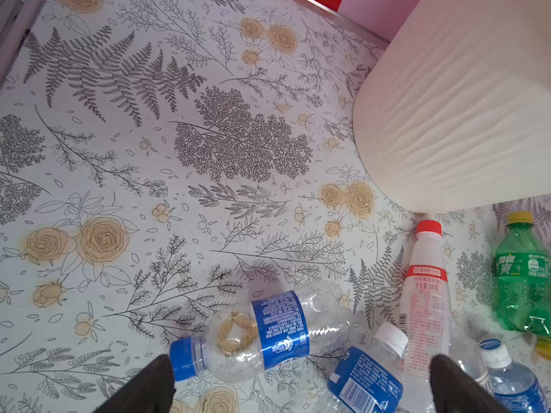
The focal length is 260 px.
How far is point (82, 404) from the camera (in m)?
0.216
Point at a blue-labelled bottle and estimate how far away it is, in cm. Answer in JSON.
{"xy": [261, 333], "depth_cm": 22.1}
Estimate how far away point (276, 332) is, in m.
0.224
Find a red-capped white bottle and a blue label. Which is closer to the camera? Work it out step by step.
Red-capped white bottle: pixel (423, 305), depth ~ 29.4 cm
Blue label: pixel (363, 384), depth ~ 24.5 cm
Depths: 24.5 < 29.4
Answer: blue label
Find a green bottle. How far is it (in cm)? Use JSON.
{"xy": [523, 259], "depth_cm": 36.3}
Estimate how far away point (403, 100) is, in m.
0.263
